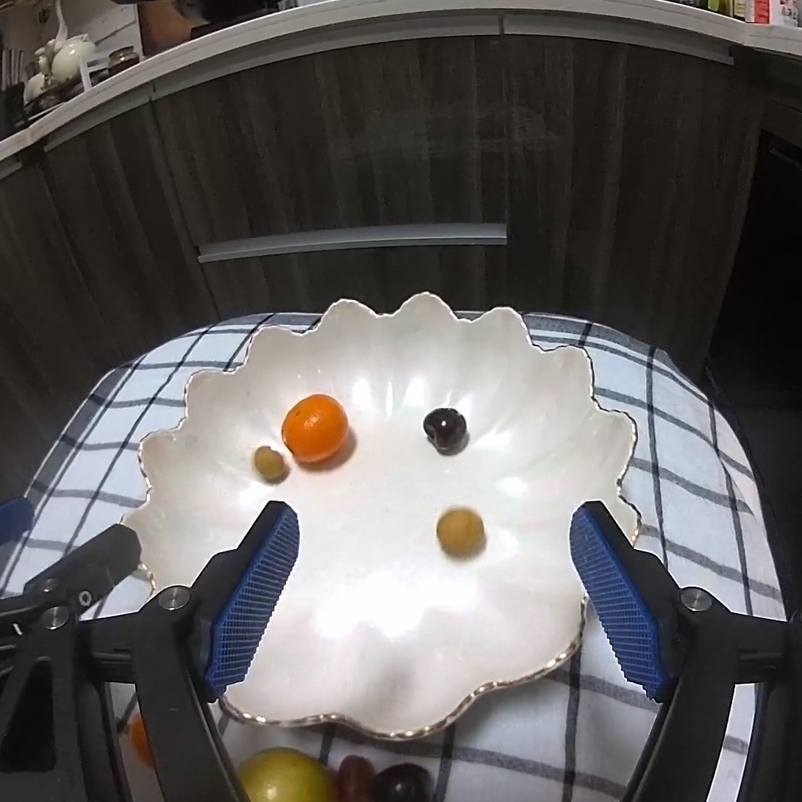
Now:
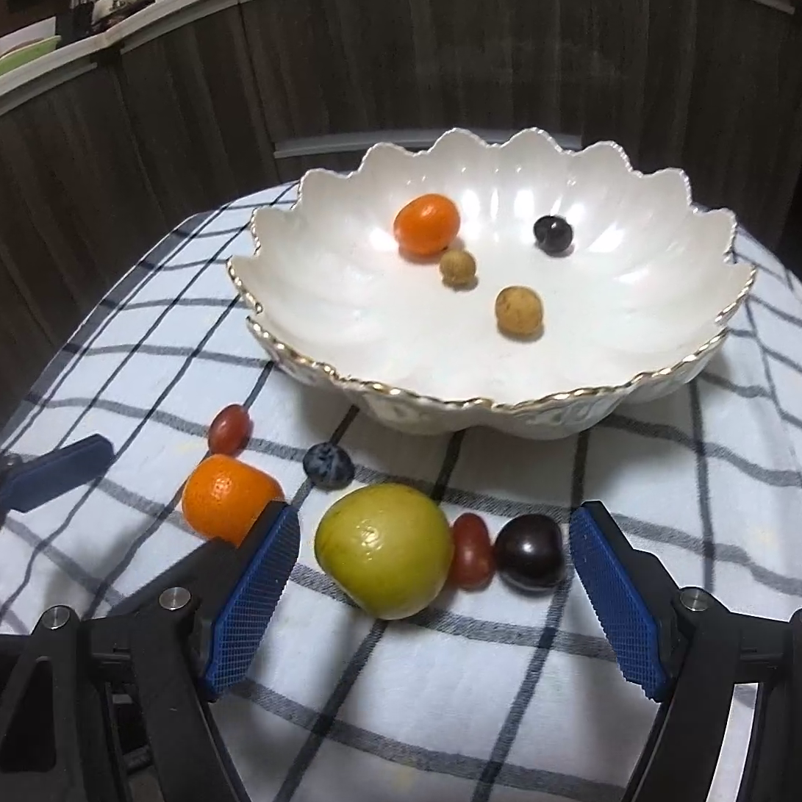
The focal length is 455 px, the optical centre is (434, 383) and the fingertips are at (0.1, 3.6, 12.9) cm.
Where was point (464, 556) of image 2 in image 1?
[349, 791]
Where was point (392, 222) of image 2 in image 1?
[280, 427]
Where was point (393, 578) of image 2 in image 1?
out of view
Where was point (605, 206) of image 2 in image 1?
[500, 393]
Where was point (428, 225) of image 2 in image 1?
[314, 436]
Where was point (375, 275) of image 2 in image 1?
[267, 486]
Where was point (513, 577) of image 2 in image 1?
out of view
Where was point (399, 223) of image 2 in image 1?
[286, 429]
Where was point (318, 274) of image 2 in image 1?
[208, 494]
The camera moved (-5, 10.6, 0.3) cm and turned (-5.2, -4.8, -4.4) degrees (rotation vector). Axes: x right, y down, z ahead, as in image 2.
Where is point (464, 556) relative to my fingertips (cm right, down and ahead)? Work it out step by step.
Match in image 1: (349, 791)
Lens distortion: too large to triangulate
Depth by eye ~ 15.6 cm
Right of the camera ~ 1.1 cm
Down from the camera ~ 6.3 cm
From the fingertips = (right, down, depth) - fingertips = (1.1, 6.3, 15.6) - (0.1, 3.6, 12.9) = (1.0, 2.7, 2.7) cm
Between the fingers? no
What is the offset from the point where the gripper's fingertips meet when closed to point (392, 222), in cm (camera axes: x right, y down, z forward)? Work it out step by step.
Match in image 1: (280, 427)
Lens distortion: small
Corrected for the turn = (280, 427) rotated by (5.2, 4.8, 4.4) degrees = (321, 375)
Disparity in y = 375 - 222 = 153 px
Pixels from centre = 375 - 383 = -8 px
Depth = (focal length * move down - pixels from centre * move ahead) / disparity = (455 * 10.6 - (-8) * 0.3) / 153 = (4823 - (-2.4)) / 153 = 4825.4 / 153 = 31.5 cm
Right of the camera ~ -3.0 cm
Down from the camera ~ -11.7 cm
From the fingertips = (right, down, depth) - fingertips = (-3.0, -11.7, 31.5) - (0.1, 3.6, 12.9) = (-3.1, -15.3, 18.6) cm
Between the fingers? no
